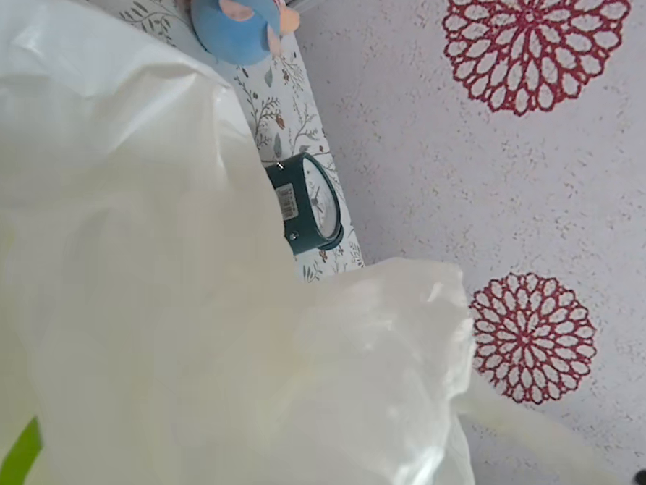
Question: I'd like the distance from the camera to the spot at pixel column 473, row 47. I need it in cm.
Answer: 62.1 cm.

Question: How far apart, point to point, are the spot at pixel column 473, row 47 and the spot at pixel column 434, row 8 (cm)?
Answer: 7.1 cm.

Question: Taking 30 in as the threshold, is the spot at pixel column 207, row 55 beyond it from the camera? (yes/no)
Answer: No.

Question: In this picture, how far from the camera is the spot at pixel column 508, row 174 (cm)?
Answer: 61.9 cm.

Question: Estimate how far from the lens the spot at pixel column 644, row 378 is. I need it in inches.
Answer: 22.4 in.

